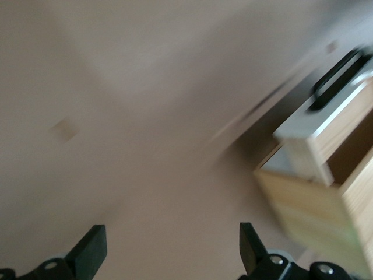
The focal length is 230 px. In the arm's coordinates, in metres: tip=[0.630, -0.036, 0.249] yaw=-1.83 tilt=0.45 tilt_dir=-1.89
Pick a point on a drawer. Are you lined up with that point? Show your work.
Drawer: at (326, 125)
Going straight down, the gripper lands at: (119, 164)
Error right in the image ≈ 0.282 m
Error up in the image ≈ 0.064 m
Image right, in the arm's axes = (cos(yaw), sin(yaw)) = (cos(-1.83), sin(-1.83)) = (-0.256, -0.967)
Image up, in the arm's axes = (-sin(yaw), cos(yaw)) = (0.967, -0.256)
Move = error right × image right + error up × image up = 0.282 × (-0.256, -0.967) + 0.064 × (0.967, -0.256) = (-0.010, -0.289) m
New position = tip + move = (0.630, -0.036) + (-0.010, -0.289) = (0.620, -0.325) m
Length of the move = √((-0.010)² + (-0.289)²) = 0.289 m
Lined up (within 0.02 m)? 0.289 ≥ 0.02, so no
